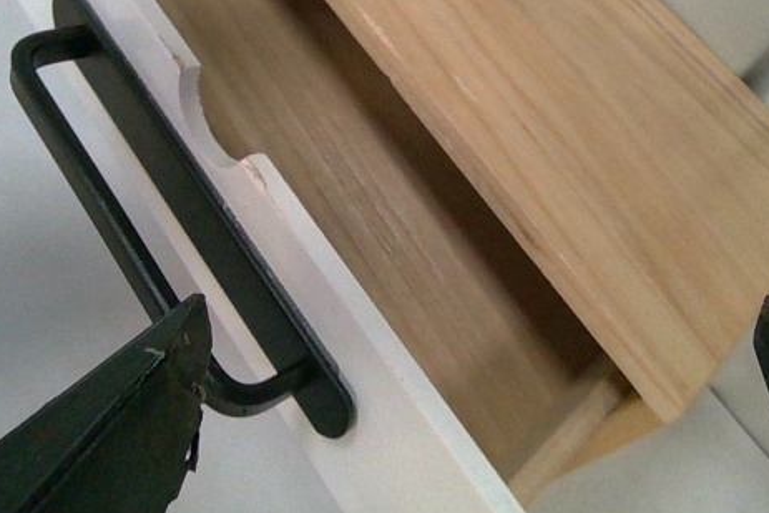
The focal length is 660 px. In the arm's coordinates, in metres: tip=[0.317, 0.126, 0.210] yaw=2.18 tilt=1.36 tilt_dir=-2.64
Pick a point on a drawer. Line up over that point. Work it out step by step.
Drawer: at (525, 206)
Going straight down, the gripper lands at: (294, 474)
Error right in the picture ≈ 0.073 m
Error up in the picture ≈ 0.108 m
Picture right, in the arm's axes = (cos(yaw), sin(yaw)) = (cos(2.18), sin(2.18)) = (-0.572, 0.820)
Picture up, in the arm's axes = (-sin(yaw), cos(yaw)) = (-0.820, -0.572)
Move = error right * picture right + error up * picture up = 0.073 * (-0.572, 0.820) + 0.108 * (-0.820, -0.572) = (-0.130, -0.002) m
Target = tip + move = (0.317, 0.126) + (-0.130, -0.002) = (0.187, 0.124) m
Distance to move = sqrt((-0.130)^2 + (-0.002)^2) = 0.130 m
Lined up already (within 0.02 m)? 0.130 >= 0.02, so no
